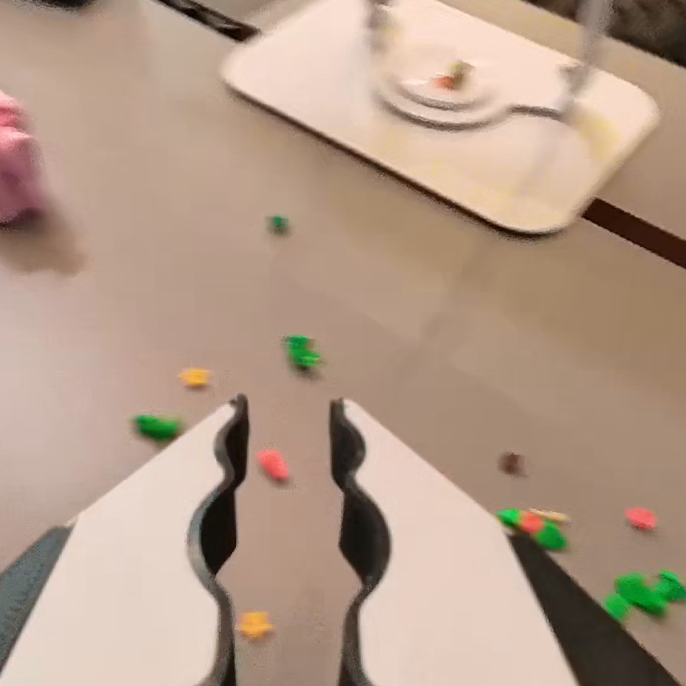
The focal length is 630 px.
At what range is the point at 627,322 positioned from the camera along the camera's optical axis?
31.9cm

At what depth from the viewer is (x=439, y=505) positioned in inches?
3.82

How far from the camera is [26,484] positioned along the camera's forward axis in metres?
0.23

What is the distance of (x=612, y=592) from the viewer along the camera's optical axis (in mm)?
229

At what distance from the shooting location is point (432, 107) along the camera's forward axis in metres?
0.40

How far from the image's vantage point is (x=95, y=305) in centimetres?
29.0

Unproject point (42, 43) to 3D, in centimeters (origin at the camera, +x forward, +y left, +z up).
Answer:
(41.8, 18.6, 17.7)

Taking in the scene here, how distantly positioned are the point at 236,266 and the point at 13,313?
10.4cm

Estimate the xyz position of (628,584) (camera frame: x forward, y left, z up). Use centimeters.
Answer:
(22.5, -10.3, -9.0)

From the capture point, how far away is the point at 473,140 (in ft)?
1.29

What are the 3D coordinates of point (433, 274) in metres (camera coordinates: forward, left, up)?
(0.326, -0.044, 0.028)

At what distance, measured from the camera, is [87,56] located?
41.4cm

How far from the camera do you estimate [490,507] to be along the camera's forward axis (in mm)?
246
